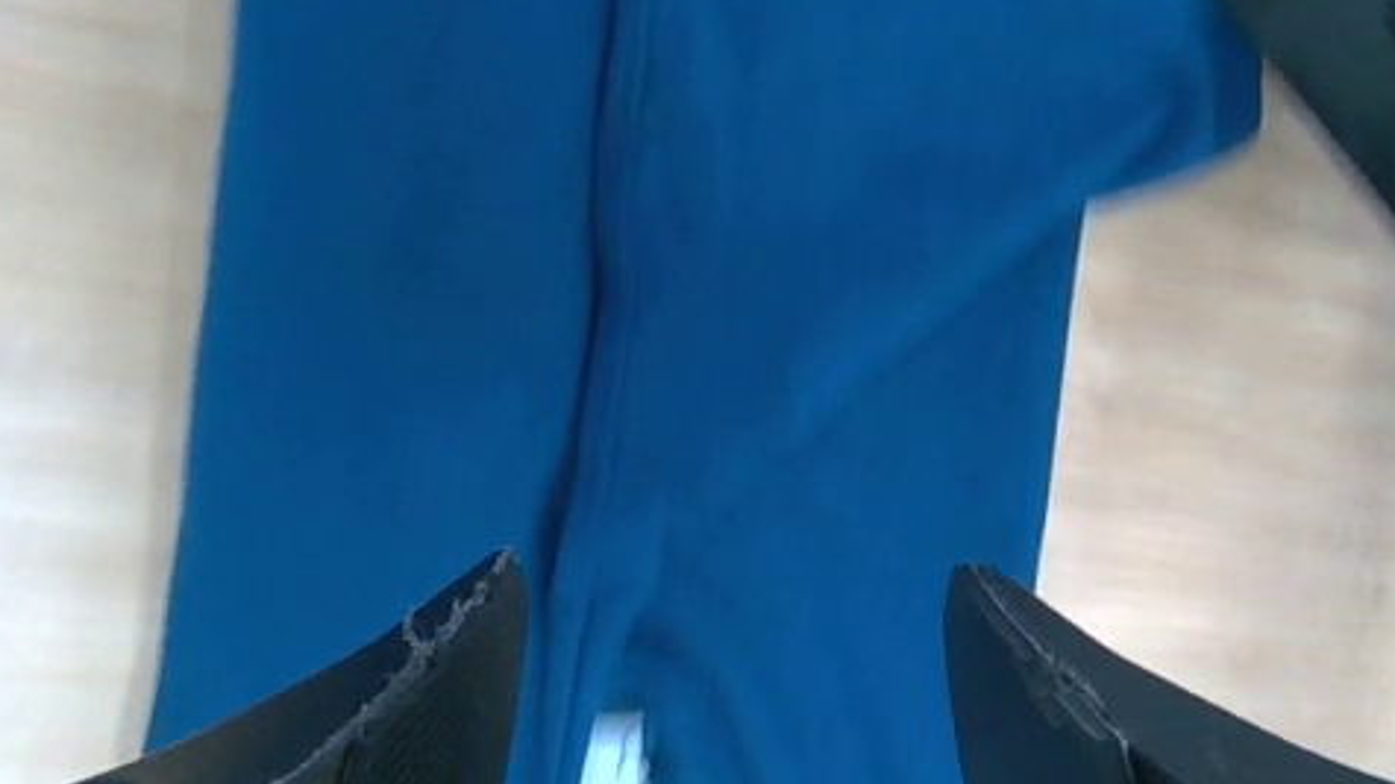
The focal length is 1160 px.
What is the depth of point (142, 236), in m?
0.209
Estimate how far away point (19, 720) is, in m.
0.218
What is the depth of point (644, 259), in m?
0.225
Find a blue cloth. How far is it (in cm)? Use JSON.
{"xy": [691, 80], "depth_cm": 22.0}
